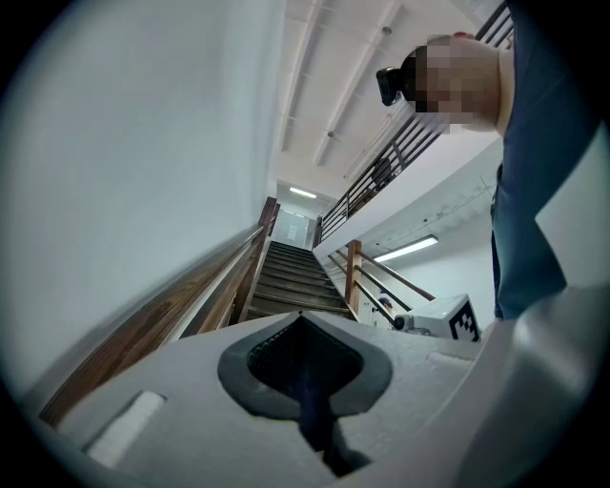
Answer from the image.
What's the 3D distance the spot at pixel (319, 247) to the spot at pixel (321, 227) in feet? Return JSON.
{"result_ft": 3.0}
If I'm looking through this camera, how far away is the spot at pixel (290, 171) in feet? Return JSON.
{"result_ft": 15.3}
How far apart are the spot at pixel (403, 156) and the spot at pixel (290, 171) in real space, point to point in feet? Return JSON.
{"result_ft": 12.8}
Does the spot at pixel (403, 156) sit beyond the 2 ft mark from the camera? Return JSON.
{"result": true}
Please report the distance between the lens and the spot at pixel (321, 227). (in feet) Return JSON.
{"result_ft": 13.6}
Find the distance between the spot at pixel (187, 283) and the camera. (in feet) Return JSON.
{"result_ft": 1.0}
